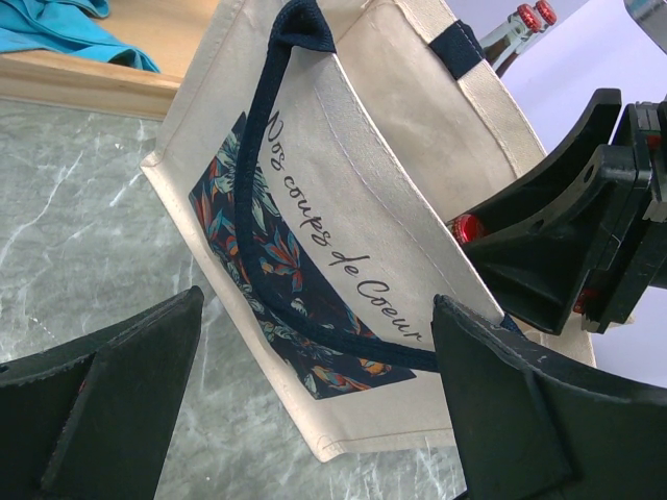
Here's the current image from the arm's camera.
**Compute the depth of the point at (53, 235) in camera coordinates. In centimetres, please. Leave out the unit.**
33.3

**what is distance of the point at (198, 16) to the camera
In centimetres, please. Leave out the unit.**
51.5

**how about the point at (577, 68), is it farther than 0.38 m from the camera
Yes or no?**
yes

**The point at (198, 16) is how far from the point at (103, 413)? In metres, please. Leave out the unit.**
0.558

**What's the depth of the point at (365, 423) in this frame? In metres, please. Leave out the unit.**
0.348

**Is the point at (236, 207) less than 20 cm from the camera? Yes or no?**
no

